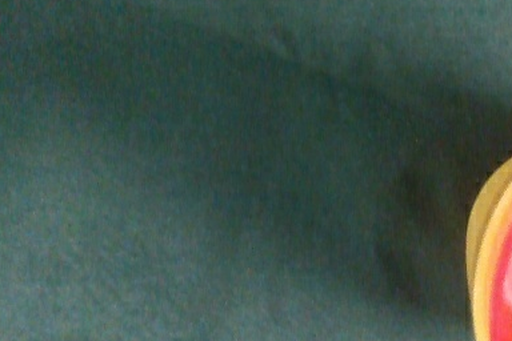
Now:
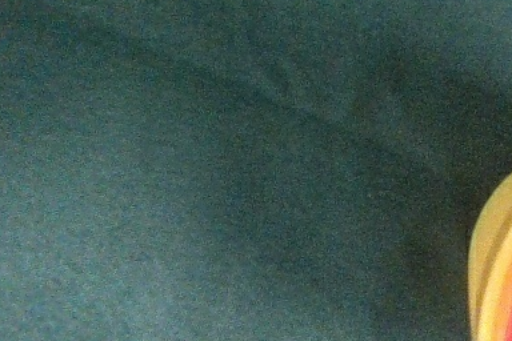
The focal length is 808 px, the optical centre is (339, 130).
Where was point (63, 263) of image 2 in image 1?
[111, 201]
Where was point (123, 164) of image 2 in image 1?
[159, 116]
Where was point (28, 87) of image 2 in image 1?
[76, 53]
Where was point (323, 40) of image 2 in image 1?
[325, 6]
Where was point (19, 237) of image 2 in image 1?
[72, 181]
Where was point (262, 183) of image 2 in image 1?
[277, 128]
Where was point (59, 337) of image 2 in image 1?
[109, 265]
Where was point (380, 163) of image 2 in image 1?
[377, 108]
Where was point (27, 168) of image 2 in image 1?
[77, 122]
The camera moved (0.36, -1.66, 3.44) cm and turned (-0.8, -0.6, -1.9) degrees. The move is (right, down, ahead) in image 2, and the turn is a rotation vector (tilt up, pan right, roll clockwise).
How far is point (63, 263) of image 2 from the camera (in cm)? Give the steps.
In image 1: (111, 201)
Lens distortion: small
Corrected for the turn = (111, 201) rotated by (0.8, 0.6, 1.9) degrees = (118, 182)
Disparity in y = 182 - 263 = -81 px
Pixels from centre = 182 - 130 = 52 px
Depth = (focal length * move down - pixels from centre * move ahead) / disparity = (808 * (-1.66) - 52 * 3.44) / (-81) = (-1341.28 - 178.88) / (-81) = -1520.16 / (-81) = 18.8 cm
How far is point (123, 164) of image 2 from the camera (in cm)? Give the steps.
In image 1: (159, 116)
Lens distortion: small
Corrected for the turn = (159, 116) rotated by (0.8, 0.6, 1.9) degrees = (169, 99)
Disparity in y = 99 - 164 = -65 px
Pixels from centre = 99 - 130 = -31 px
Depth = (focal length * move down - pixels from centre * move ahead) / disparity = (808 * (-1.66) - (-31) * 3.44) / (-65) = (-1341.28 - (-106.64)) / (-65) = -1234.64 / (-65) = 19.0 cm
